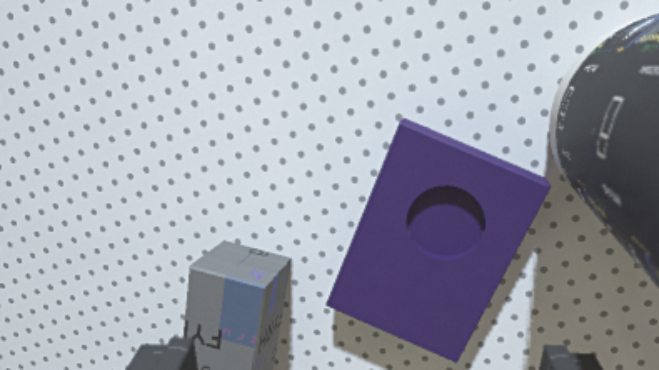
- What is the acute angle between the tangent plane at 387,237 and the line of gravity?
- approximately 90°
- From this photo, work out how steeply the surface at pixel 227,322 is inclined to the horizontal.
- approximately 0°
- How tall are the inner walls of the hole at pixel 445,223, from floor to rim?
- approximately 0.5 centimetres
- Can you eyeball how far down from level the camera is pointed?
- approximately 71°
